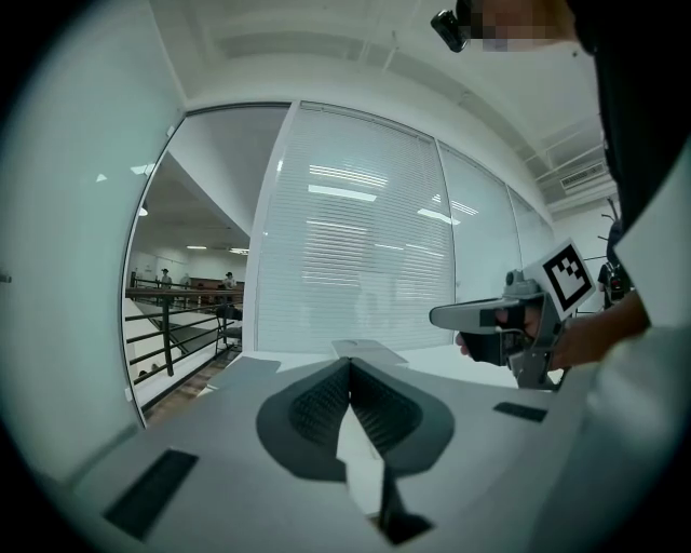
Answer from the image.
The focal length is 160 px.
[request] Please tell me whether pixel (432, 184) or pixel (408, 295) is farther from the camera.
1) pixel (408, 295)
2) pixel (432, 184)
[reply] 2)
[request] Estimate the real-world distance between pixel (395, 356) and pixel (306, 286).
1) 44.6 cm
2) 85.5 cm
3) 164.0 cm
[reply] 1)
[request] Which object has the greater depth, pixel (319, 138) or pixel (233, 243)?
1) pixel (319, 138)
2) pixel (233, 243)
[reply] 2)
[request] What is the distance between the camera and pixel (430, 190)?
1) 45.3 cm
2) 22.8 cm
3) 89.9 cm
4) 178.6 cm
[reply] 3)
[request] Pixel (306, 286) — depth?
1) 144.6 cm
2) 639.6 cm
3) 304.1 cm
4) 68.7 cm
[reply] 4)
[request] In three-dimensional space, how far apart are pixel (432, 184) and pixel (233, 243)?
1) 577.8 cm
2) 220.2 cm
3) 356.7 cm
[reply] 3)
